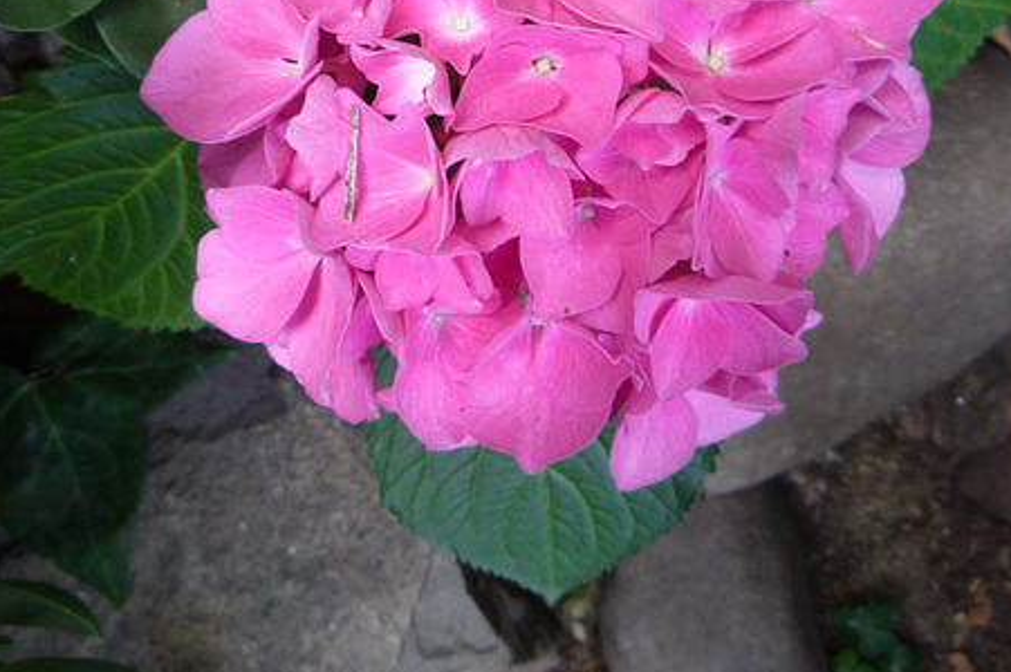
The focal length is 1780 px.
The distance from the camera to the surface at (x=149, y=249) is 0.37 m.
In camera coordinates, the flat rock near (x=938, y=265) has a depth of 0.49 m.
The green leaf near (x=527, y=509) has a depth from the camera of 0.37 m.
